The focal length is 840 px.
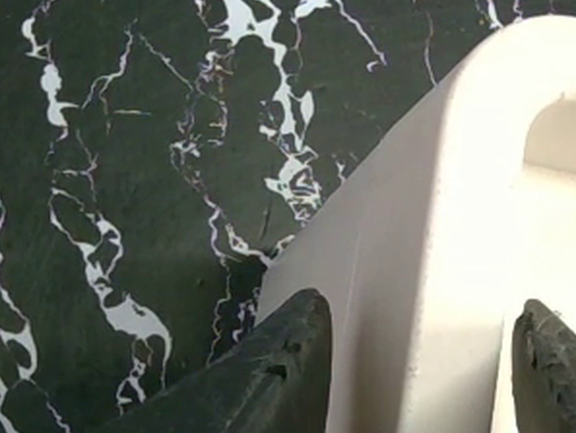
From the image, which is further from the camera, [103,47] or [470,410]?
[103,47]

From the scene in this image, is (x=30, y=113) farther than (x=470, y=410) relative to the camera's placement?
Yes

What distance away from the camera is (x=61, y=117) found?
1.307 ft

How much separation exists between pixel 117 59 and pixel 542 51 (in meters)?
0.30

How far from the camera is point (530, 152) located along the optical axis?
5.88 inches

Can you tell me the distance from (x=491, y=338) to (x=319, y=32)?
321 millimetres

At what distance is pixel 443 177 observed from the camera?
0.12 meters

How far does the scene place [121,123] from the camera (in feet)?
1.31

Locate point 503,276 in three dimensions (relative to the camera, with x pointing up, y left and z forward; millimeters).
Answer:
(-9, -32, 121)

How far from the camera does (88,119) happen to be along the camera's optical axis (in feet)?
1.31

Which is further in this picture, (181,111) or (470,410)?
(181,111)

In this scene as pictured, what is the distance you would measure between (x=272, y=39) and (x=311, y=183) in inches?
2.90

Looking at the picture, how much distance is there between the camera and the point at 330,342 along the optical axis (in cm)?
14.2

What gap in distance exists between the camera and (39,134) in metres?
0.40

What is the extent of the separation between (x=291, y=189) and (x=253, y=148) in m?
0.03

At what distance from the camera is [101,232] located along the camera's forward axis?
1.284ft

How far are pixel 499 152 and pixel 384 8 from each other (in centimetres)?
31.7

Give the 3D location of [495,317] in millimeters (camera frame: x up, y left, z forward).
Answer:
(-15, -31, 120)

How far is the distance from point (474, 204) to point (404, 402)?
0.03m

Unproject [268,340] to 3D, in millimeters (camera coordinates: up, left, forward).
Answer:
(-17, 2, 119)

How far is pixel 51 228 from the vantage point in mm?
389
